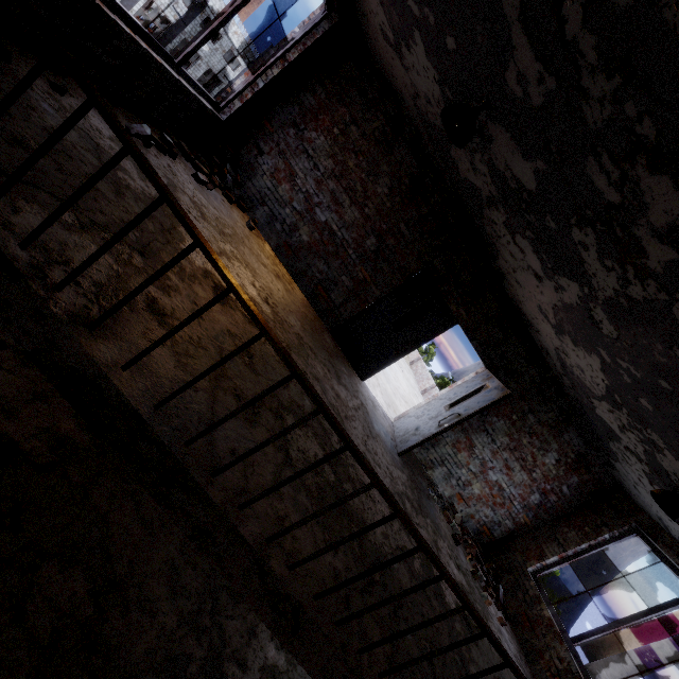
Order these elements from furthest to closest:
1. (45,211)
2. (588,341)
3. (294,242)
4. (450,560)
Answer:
1. (294,242)
2. (450,560)
3. (588,341)
4. (45,211)

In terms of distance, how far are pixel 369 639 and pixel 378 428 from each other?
139 inches

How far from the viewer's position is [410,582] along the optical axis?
11.4ft

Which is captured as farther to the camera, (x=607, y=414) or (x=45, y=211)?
(x=607, y=414)

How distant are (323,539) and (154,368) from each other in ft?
5.76

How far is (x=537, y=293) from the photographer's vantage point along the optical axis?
16.5 feet

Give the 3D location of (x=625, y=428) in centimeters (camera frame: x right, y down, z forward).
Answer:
(422, 131, 501)

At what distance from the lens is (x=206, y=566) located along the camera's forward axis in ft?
18.5

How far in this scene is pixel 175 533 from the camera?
5.48m

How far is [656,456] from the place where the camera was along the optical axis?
462cm

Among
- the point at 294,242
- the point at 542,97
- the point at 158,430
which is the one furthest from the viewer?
the point at 294,242

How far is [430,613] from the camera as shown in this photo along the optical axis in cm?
349

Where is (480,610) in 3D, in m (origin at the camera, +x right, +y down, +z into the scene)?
(2.08, 4.01, 5.02)

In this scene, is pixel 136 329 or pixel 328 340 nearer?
pixel 136 329

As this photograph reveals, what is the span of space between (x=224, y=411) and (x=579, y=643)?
7.30m

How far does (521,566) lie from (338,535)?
253 inches

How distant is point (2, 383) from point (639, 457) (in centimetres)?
922

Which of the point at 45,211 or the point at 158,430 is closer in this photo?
the point at 158,430

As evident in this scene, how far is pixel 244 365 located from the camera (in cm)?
304

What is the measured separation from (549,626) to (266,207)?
353 inches

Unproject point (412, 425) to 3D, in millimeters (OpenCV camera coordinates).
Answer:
(1394, 1658, 6512)

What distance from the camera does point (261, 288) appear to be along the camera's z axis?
15.3ft

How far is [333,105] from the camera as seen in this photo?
228 inches
